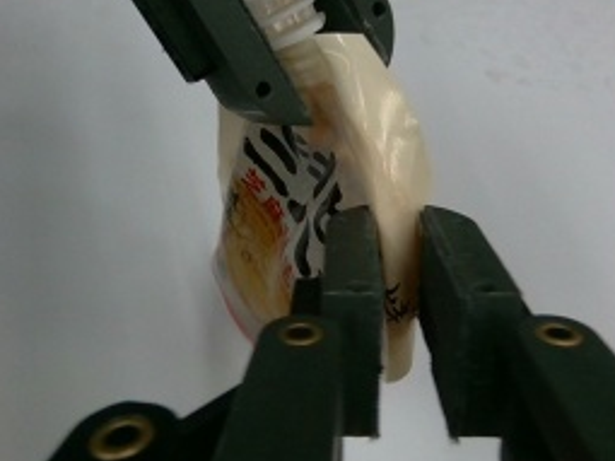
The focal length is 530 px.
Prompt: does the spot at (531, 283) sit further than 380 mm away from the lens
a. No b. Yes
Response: a

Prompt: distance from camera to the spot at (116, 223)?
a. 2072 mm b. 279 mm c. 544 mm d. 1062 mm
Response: b

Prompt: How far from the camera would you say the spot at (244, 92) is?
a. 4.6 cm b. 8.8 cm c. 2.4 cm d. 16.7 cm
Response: b

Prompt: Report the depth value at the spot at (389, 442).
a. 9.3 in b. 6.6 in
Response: a

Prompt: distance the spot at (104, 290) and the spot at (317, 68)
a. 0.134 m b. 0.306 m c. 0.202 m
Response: c

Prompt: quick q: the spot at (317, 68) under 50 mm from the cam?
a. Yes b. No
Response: b

